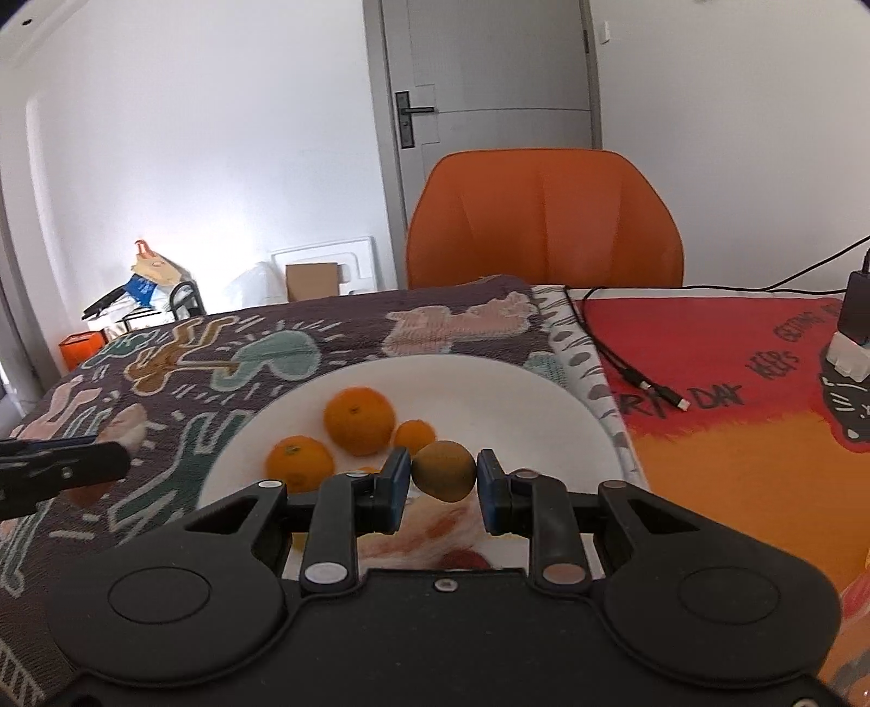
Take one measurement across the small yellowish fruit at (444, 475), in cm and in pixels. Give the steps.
True size ≈ 2.0 cm
Edges: (444, 440), (444, 501)
Size in the image = 501 − 440 = 61 px
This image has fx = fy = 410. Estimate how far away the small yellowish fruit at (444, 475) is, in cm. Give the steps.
Depth = focal length × true size / size in the image = 410 × 2.0 / 61 = 13.4 cm
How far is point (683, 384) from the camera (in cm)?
28.5
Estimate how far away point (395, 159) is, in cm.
146.1
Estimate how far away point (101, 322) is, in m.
1.592
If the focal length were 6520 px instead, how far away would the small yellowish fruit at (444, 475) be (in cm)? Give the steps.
Depth = focal length × true size / size in the image = 6520 × 2.0 / 61 = 213.8 cm
